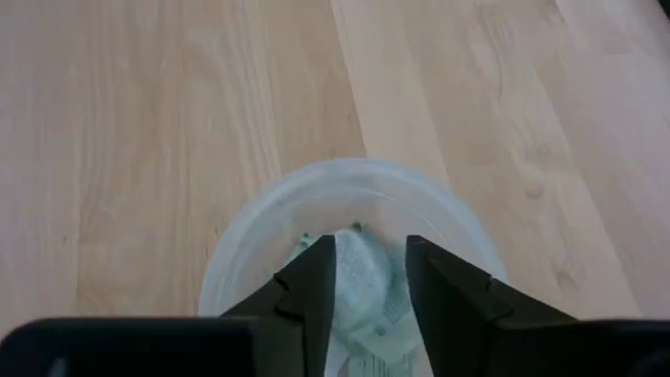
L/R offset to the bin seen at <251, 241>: Left by 4.9 centimeters
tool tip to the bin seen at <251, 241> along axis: 3.9 centimeters
